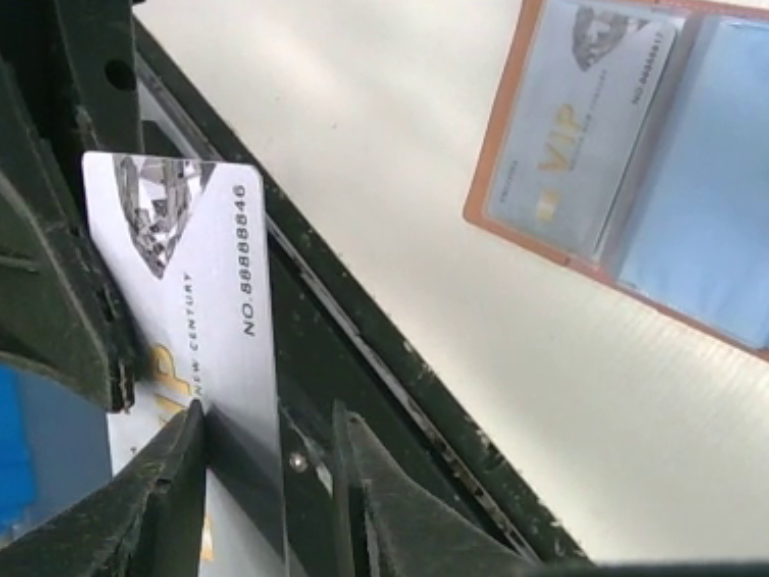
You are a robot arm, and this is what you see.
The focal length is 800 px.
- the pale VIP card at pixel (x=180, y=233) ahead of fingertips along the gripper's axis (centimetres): 2
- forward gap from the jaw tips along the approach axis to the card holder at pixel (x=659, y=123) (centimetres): 15
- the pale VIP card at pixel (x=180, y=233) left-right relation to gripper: left
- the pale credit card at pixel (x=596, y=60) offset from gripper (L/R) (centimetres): 12 right
